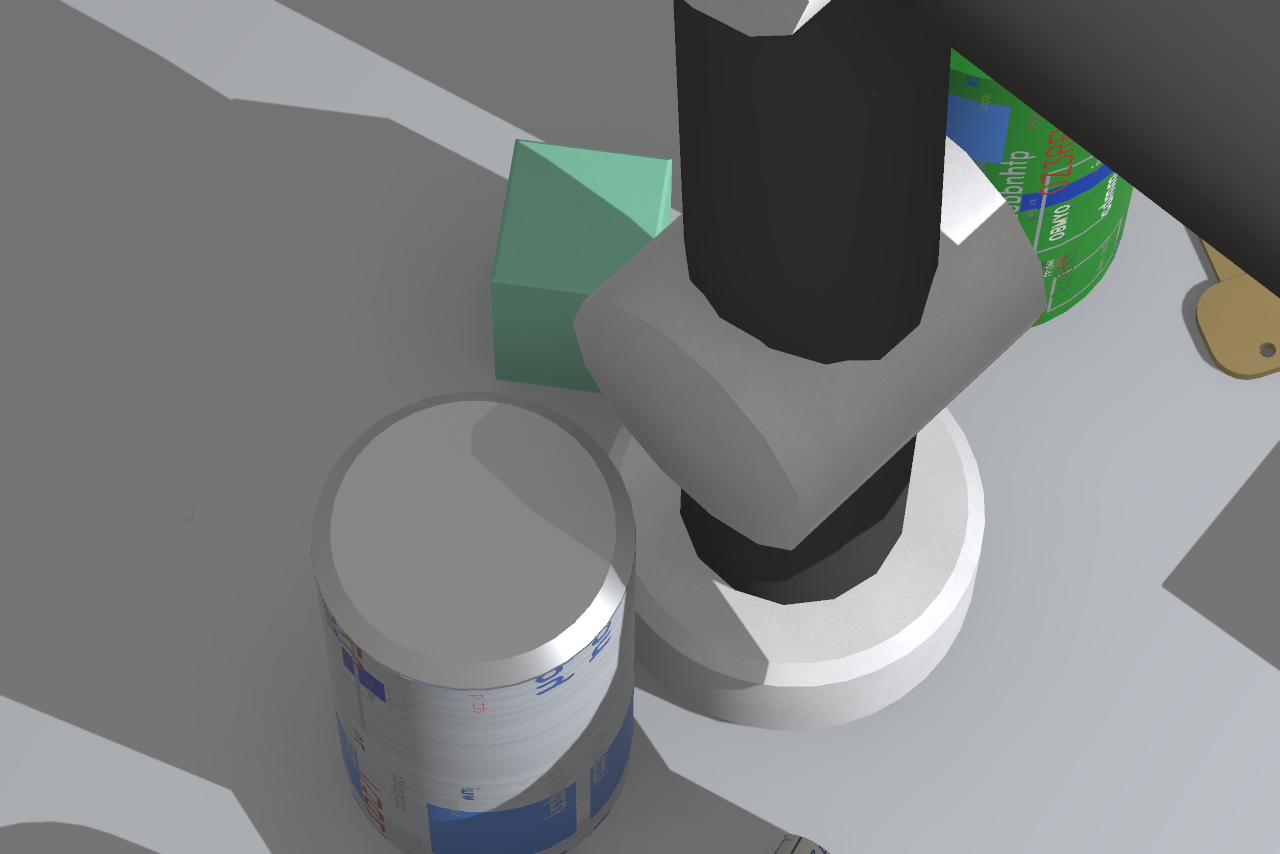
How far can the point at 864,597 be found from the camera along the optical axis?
99.1 centimetres

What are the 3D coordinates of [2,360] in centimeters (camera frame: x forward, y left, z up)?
(105.3, 15.1, 1.6)

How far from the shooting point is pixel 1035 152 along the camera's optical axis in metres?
0.97

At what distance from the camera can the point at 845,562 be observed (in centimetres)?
97.5

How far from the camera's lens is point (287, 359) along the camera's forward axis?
3.456 feet

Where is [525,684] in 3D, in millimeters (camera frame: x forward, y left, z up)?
(895, 23, -52)

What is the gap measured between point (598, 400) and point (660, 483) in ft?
0.17

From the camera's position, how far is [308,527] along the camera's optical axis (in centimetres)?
103.5

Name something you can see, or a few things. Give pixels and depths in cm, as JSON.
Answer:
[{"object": "key", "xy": [1238, 321], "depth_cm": 105.6}]

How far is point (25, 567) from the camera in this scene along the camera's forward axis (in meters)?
1.03

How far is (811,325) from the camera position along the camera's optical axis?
86.7cm

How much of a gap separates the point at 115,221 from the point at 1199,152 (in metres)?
0.40

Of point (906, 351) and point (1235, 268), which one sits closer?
point (906, 351)

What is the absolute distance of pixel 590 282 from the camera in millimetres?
1003

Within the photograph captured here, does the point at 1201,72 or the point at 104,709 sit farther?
the point at 104,709

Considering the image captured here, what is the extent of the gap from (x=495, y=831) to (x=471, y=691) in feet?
0.27

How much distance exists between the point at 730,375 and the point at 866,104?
9.4cm

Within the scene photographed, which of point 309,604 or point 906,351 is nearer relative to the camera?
point 906,351
